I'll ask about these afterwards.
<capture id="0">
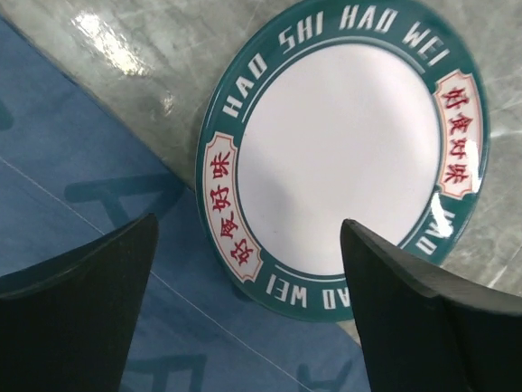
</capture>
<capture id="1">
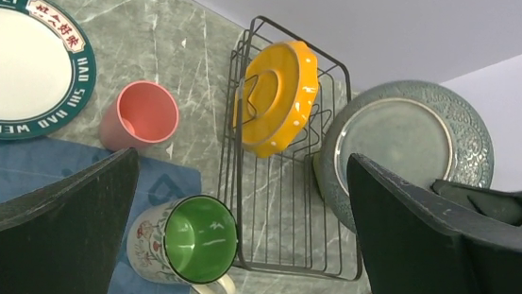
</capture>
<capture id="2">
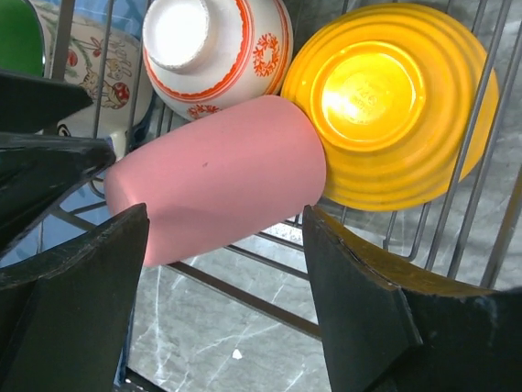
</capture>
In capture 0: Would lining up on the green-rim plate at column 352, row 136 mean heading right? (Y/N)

Y

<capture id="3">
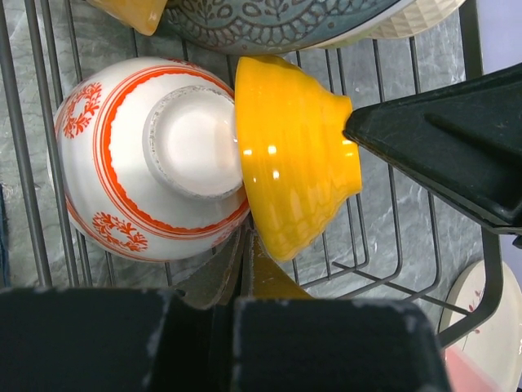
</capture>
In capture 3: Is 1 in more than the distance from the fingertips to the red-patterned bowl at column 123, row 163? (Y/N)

N

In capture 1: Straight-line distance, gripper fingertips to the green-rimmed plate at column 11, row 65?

16.9 in

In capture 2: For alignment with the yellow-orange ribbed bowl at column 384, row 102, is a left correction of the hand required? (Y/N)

N

